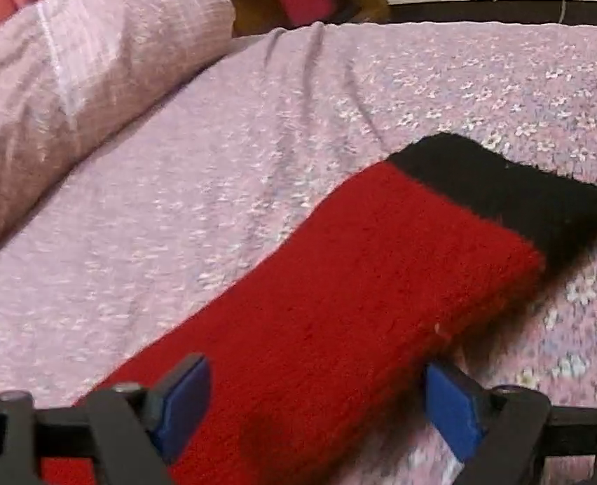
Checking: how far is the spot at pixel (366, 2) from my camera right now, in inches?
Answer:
72.4 in
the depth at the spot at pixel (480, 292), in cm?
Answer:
16.3 cm
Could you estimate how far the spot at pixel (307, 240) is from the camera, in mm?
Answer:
223 mm
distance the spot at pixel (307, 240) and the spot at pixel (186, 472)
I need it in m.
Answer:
0.108 m
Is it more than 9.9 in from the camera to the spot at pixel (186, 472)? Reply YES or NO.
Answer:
NO
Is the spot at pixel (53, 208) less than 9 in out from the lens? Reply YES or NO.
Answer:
NO
